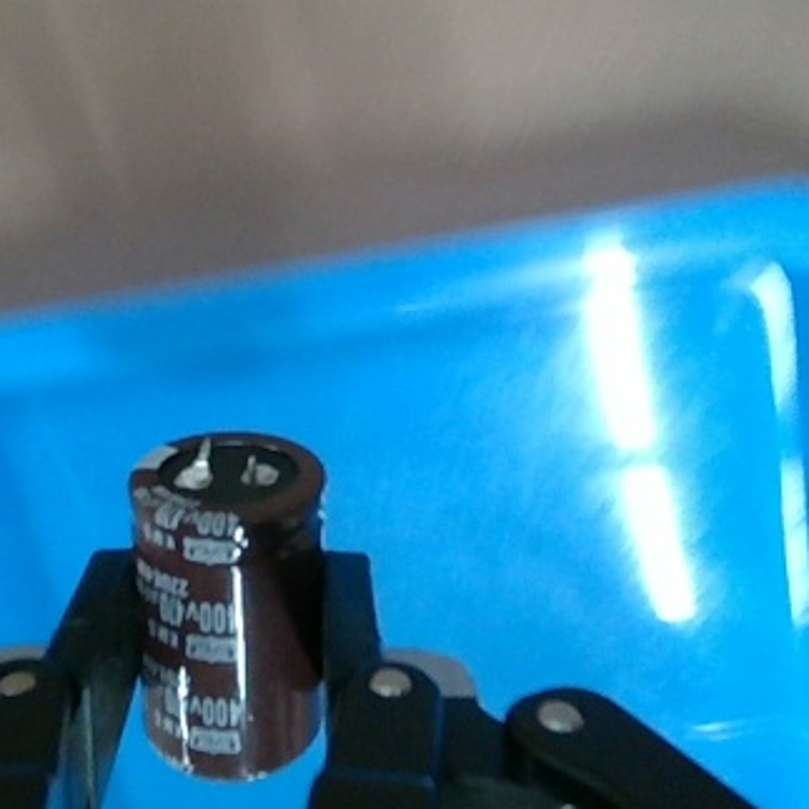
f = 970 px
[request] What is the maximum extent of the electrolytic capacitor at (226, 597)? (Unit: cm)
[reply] 5.0 cm
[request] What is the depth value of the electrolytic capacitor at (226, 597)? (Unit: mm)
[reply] 131 mm
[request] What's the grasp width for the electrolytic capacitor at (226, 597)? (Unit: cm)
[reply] 2.5 cm
